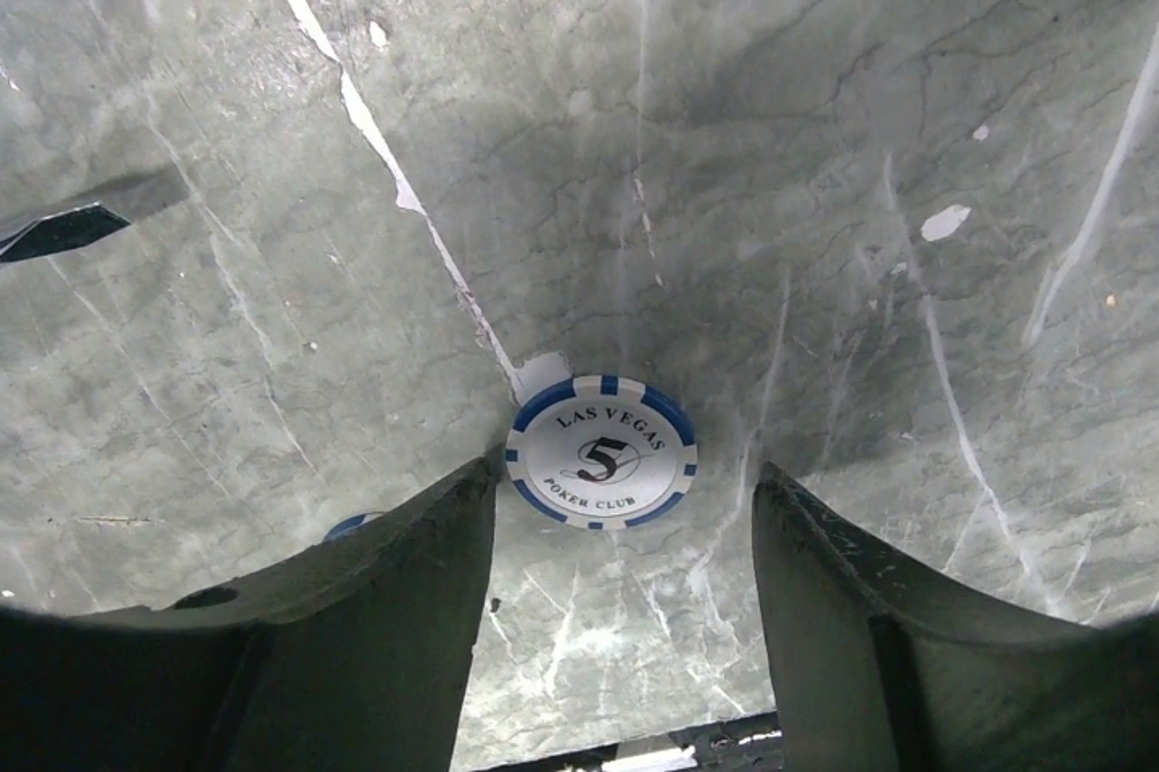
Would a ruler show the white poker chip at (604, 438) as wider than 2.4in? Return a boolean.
false
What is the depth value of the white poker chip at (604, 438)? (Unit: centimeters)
14.3cm from the camera.
